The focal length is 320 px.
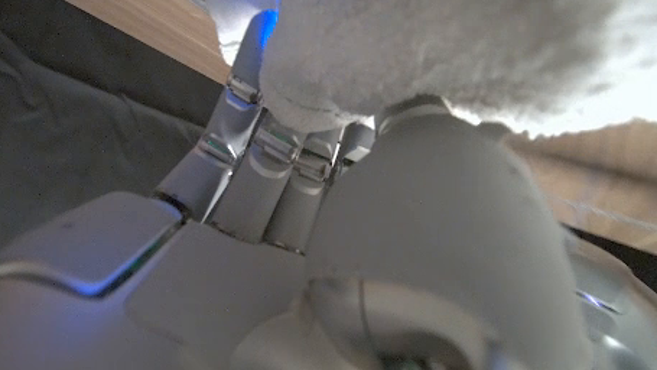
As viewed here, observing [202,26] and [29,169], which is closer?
[202,26]

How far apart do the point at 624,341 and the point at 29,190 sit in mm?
526

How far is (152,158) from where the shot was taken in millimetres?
427

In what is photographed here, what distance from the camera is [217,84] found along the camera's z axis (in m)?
0.469

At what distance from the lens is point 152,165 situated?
16.94 inches

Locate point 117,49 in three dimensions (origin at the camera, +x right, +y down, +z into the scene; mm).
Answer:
(-256, -151, 363)

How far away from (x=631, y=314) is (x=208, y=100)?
47.7cm

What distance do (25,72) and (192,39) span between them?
0.195m

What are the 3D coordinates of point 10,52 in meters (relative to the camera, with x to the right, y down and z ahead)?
(-0.322, -0.124, 0.296)

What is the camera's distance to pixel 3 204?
0.325 meters

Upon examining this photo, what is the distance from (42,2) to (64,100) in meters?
0.093

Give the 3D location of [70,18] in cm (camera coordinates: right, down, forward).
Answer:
(-28.3, -16.9, 32.3)

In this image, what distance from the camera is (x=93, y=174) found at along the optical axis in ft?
1.246

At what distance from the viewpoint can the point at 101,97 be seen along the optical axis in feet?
1.194

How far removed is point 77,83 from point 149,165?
4.91 inches

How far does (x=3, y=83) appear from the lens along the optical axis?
29.8 cm

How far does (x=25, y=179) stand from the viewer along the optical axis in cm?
33.2

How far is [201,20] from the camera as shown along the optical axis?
220 millimetres

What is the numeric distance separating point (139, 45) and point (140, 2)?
0.179 metres
